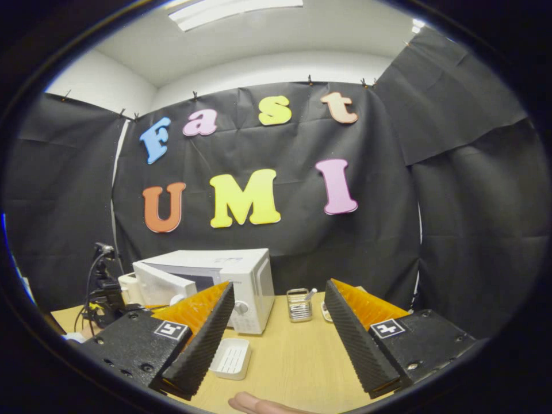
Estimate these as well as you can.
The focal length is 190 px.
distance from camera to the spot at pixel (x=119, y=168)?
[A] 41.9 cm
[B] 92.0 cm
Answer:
B
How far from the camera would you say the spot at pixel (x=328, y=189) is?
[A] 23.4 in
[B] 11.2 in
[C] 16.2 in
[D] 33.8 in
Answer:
D
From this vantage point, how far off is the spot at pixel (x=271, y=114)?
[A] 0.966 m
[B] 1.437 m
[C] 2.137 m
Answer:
A
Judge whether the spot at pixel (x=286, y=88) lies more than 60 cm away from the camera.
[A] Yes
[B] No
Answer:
A
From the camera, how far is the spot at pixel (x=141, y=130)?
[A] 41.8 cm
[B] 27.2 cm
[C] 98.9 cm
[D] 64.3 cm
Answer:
C
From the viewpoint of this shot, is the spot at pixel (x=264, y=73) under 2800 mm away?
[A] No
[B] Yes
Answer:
B
